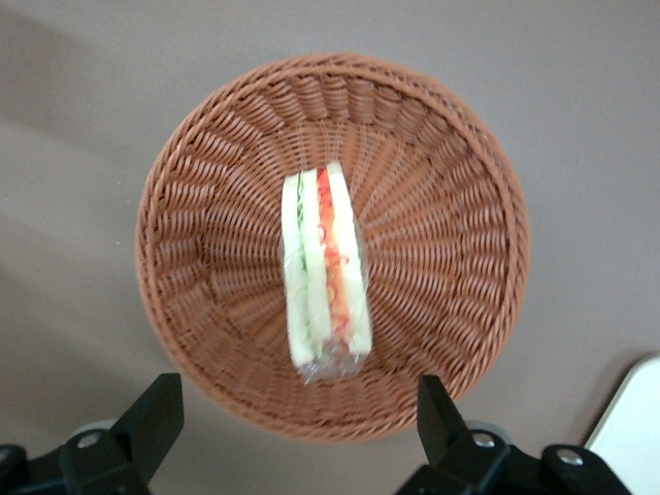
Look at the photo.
the depth move for the wrapped triangular sandwich to reach the cream tray at pixel [633, 433], relative to the camera, is farther
In this photo, the way the cream tray at pixel [633, 433] must go, left or right, to reach the wrapped triangular sandwich is left.
For it to be horizontally centred in the picture, the round reddish-brown wicker basket at pixel [206, 186] would have to travel to the right.
Toward the wrapped triangular sandwich, the round reddish-brown wicker basket at pixel [206, 186] must move in the image in this vertical direction: down.
